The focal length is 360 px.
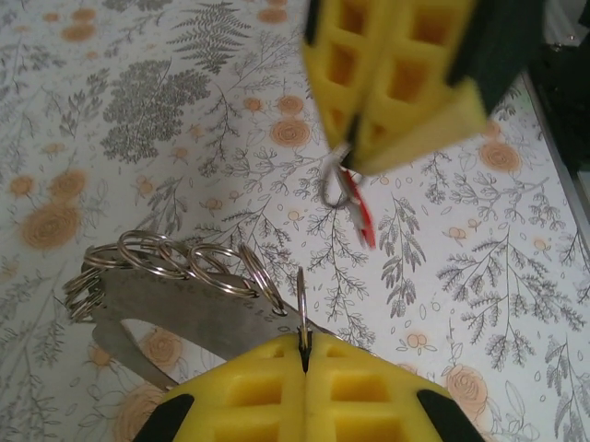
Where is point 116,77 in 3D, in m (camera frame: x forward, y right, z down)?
(0.387, -0.198, -0.157)

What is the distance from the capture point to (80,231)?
28.2cm

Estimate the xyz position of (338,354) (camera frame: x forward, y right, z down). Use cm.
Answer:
(8.0, 0.9, 3.0)

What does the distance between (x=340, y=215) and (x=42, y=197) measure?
0.25 metres

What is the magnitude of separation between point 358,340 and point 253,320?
0.15 meters

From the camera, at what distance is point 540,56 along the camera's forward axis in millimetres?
423

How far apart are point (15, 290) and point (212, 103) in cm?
23.6

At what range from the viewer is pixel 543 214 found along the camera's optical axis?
30.7 centimetres

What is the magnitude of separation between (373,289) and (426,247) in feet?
0.19

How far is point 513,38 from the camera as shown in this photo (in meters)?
0.08

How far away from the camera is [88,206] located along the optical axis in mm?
295

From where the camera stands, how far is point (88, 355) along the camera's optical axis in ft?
0.76

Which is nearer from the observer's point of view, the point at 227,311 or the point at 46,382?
the point at 227,311

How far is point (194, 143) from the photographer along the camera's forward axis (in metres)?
0.34

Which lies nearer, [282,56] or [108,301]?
[108,301]

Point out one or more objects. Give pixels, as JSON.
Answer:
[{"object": "keyring", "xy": [184, 308]}]

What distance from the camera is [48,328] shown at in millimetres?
241

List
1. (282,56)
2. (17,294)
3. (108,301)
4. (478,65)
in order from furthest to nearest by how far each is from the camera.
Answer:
(282,56) → (17,294) → (108,301) → (478,65)
